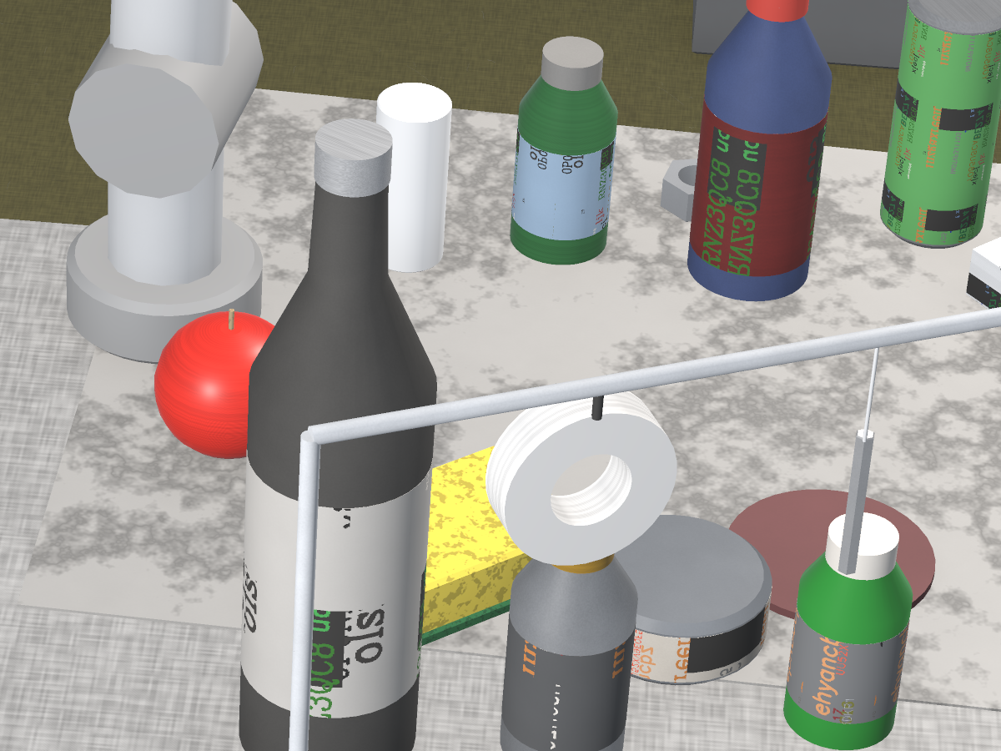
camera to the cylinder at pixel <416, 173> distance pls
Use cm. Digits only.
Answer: 203
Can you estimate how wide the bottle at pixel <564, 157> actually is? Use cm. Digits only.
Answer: 5
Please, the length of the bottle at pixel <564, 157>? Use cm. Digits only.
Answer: 12
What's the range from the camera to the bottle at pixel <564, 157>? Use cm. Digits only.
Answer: 204
